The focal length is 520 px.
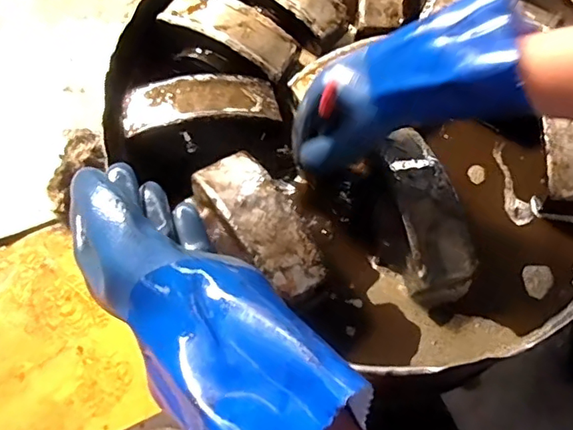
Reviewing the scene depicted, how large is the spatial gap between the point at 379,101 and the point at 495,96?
3.56 inches

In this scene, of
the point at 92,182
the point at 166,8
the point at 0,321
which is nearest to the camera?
the point at 92,182

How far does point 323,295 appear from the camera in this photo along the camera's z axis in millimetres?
523

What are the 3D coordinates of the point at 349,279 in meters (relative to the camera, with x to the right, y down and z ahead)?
(0.064, 0.065, 0.537)

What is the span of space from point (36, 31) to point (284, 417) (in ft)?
3.606

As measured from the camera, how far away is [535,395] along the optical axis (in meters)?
0.818

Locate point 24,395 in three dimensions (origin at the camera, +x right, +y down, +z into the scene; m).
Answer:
(-0.403, 0.276, 0.834)

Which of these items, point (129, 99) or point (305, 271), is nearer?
point (305, 271)

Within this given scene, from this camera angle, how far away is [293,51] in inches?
23.41

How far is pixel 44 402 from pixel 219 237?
0.527m

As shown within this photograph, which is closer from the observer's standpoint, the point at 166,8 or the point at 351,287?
the point at 351,287

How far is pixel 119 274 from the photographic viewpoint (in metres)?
0.286

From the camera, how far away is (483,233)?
0.560 m

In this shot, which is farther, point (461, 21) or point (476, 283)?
point (476, 283)

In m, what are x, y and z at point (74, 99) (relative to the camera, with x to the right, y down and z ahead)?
(-0.417, -0.228, 1.025)

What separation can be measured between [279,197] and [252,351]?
25.2cm

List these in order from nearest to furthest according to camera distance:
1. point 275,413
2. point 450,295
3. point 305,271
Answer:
1. point 275,413
2. point 305,271
3. point 450,295

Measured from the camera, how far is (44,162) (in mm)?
966

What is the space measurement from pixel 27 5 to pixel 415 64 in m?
1.015

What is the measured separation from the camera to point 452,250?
1.614ft

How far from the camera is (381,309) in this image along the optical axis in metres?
0.523

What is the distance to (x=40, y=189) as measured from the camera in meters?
0.938

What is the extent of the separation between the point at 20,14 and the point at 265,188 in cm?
89.8
